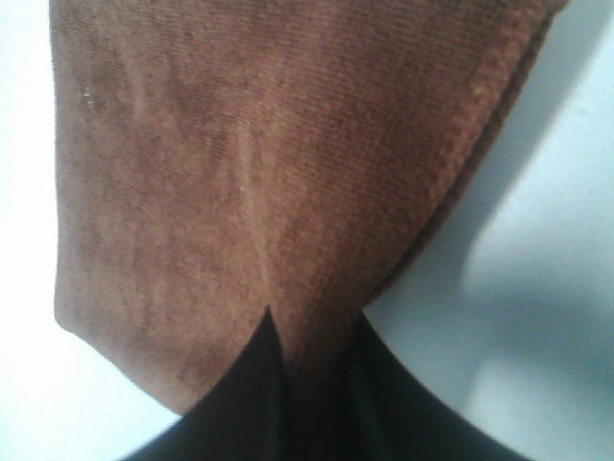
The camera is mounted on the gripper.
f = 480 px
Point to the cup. I can't spot any cup.
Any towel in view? Yes.
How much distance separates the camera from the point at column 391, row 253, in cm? The point at column 391, row 253 is at a depth of 9.7 cm.
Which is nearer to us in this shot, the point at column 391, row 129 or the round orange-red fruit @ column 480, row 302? The camera can't see the round orange-red fruit from here.
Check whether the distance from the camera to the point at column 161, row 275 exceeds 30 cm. No.
